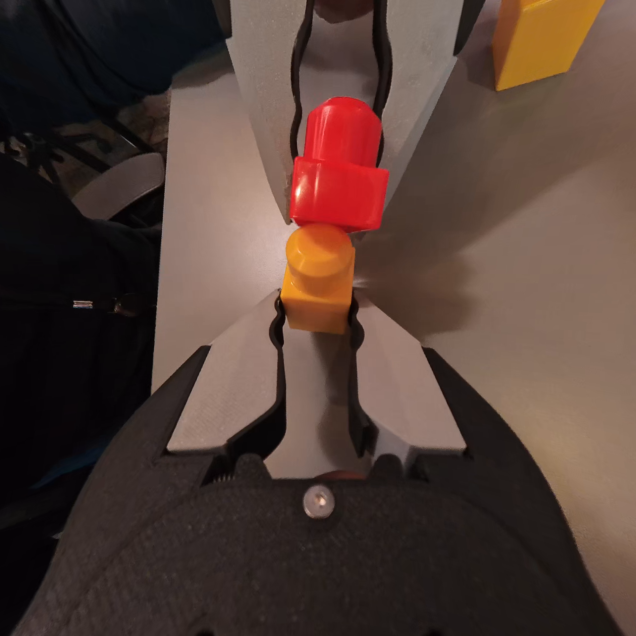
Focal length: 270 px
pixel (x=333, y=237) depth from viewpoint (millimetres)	100
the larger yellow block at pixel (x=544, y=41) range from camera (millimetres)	123
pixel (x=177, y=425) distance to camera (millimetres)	67
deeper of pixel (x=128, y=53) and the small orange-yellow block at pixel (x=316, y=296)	pixel (x=128, y=53)
